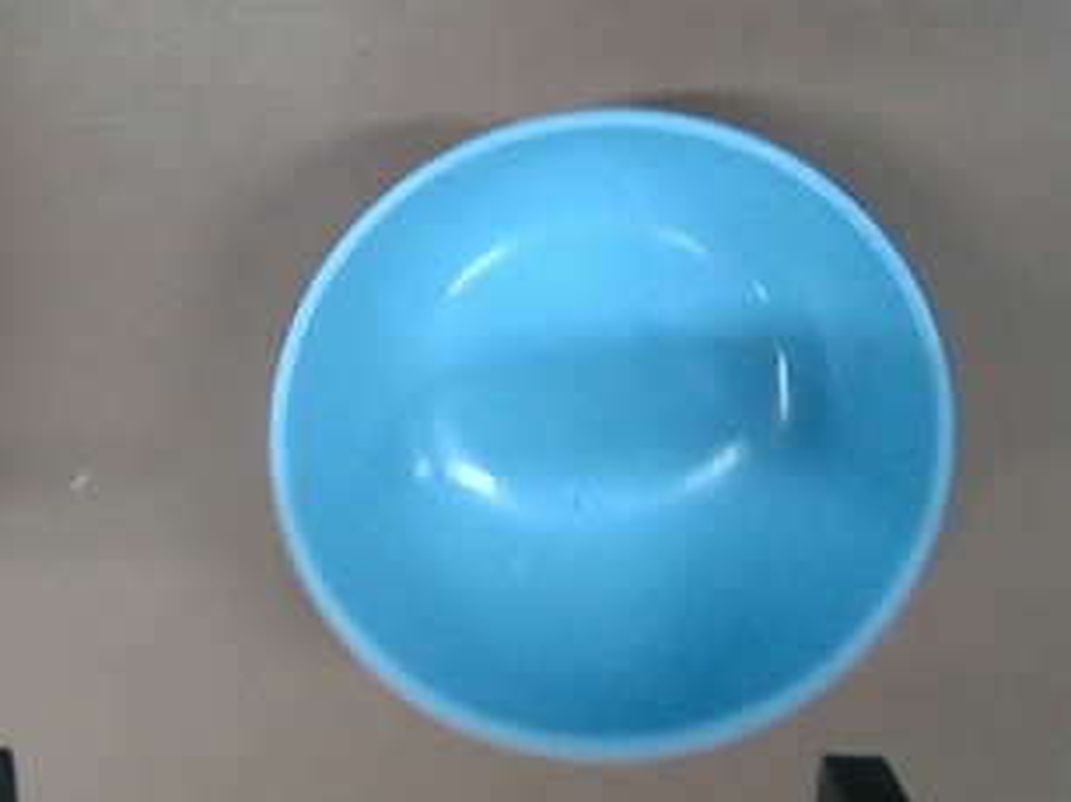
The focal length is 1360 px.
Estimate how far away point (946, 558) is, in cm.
33.0
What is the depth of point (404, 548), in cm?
29.5
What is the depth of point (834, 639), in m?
0.284
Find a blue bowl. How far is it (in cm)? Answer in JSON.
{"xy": [617, 422], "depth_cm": 30.7}
